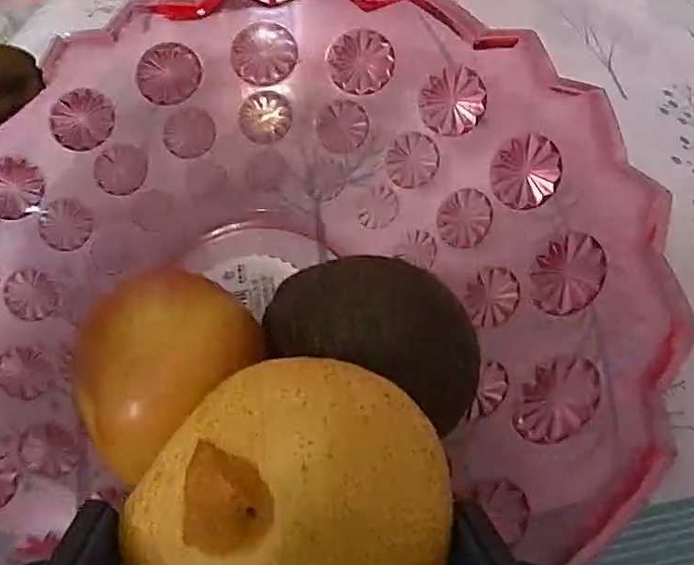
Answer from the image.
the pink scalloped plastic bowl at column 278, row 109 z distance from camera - 24.1 cm.
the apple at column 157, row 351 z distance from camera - 13.6 cm.
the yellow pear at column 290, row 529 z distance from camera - 8.7 cm.
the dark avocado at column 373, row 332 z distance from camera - 14.7 cm.
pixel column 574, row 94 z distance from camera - 18.3 cm.
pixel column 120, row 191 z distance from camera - 23.2 cm.
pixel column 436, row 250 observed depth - 21.5 cm.
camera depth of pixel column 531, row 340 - 17.3 cm.
